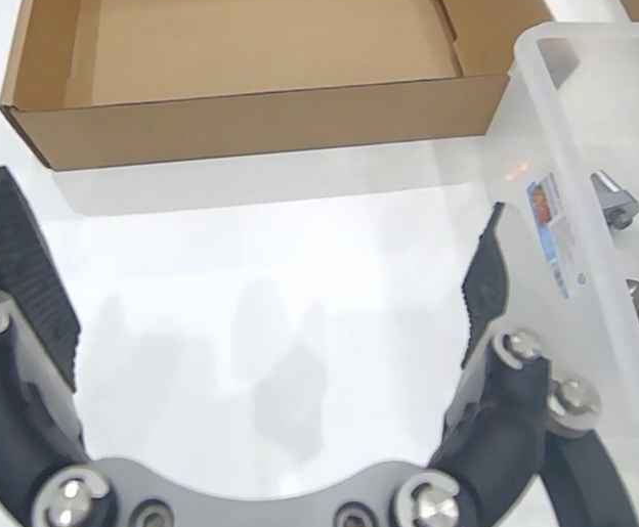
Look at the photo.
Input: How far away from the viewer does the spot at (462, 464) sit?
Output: About 7.6 cm from the camera.
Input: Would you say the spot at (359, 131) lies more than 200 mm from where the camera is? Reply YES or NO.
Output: YES.
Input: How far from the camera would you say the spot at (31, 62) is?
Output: It's 25.3 cm away.
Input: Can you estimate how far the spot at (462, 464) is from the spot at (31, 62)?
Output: Somewhere around 29.6 cm.
